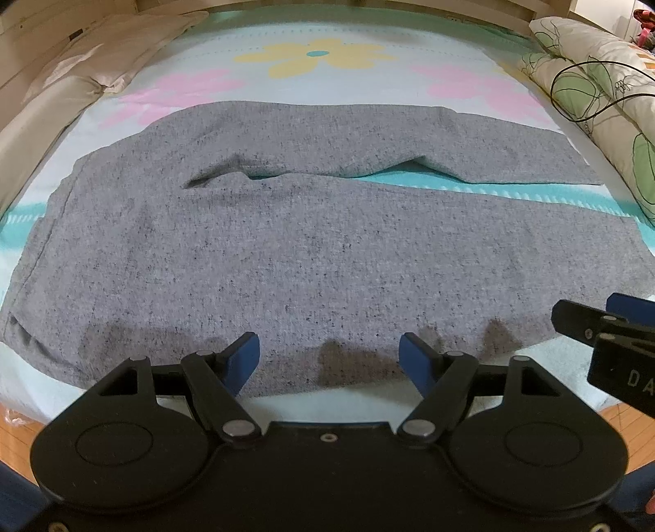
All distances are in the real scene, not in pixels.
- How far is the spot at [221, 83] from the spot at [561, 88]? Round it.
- 87 cm.
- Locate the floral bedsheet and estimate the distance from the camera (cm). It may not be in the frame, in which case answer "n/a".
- [328, 61], 55 cm
